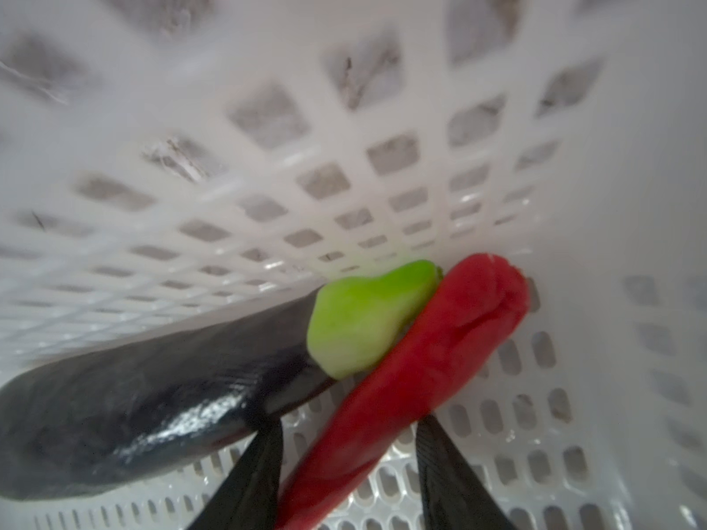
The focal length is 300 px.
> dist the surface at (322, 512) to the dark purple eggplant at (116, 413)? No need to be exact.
64 mm
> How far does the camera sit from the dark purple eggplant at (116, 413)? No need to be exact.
84 mm
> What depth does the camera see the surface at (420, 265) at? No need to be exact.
82 mm
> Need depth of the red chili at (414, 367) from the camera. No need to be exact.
78 mm
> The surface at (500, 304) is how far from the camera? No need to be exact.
79 mm
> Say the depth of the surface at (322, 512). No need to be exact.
82 mm
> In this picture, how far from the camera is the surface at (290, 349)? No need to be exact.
78 mm
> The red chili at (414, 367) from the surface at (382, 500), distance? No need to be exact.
63 mm
